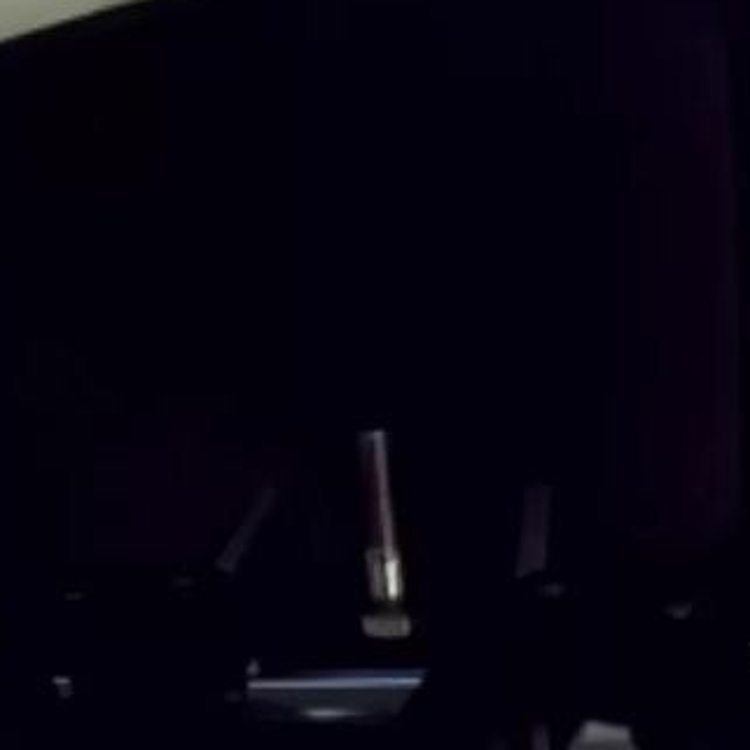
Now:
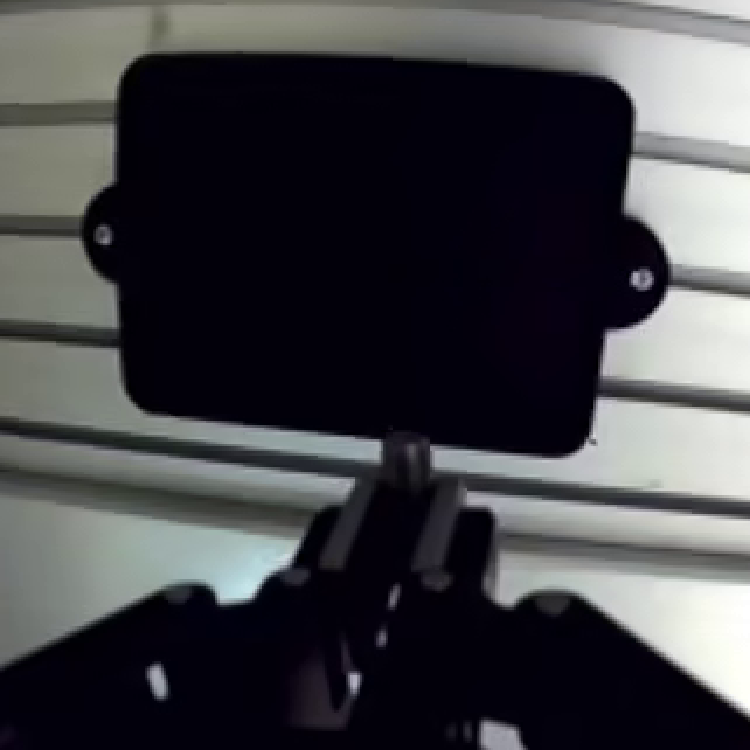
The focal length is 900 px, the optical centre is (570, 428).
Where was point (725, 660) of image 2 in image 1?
out of view
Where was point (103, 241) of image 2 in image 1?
out of view
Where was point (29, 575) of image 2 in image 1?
out of view
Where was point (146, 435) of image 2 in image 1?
hidden
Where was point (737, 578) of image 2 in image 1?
out of view
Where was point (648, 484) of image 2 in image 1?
out of view
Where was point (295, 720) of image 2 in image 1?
on the gripper
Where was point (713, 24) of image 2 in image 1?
out of view
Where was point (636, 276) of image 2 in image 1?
out of view
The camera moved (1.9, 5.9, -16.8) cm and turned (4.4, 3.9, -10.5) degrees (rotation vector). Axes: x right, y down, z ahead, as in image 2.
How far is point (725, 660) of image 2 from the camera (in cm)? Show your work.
Match in image 1: out of view, so can't triangulate
Depth by eye ≈ 41.3 cm
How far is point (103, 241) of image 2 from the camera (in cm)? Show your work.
Match in image 1: out of view, so can't triangulate
Depth by eye ≈ 33.0 cm
